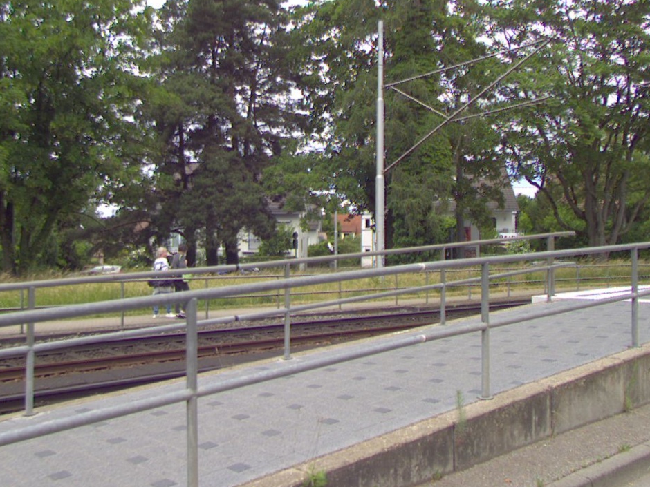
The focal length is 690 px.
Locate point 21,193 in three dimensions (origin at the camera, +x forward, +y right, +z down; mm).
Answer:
(23729, -10945, -1716)

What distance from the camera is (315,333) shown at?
12851mm

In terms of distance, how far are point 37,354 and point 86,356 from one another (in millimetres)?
770

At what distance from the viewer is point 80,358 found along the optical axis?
31.3 feet

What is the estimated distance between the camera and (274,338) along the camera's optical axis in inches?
477

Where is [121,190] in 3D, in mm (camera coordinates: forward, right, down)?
(31900, -9714, -2460)

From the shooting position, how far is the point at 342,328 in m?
13.2

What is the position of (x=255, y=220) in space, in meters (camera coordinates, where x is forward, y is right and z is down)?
(31.94, -3.28, -1.05)

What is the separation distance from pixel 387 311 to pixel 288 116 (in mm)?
21518

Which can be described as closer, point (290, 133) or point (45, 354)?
point (45, 354)

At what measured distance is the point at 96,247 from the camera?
3554 cm

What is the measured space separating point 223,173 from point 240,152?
256 inches

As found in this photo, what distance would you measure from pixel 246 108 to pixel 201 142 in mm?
4059

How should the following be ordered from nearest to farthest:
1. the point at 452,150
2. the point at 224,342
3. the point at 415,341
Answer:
the point at 415,341 < the point at 224,342 < the point at 452,150

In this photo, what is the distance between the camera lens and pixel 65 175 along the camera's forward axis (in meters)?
25.7

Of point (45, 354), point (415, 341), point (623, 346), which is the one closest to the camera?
point (623, 346)

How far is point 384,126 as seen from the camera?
2762cm

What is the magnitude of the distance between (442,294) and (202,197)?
13.3 m

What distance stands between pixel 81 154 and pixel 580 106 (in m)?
21.2

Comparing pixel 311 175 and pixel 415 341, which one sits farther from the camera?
pixel 311 175

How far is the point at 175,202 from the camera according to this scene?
111 feet

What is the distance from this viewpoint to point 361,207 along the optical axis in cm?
3773
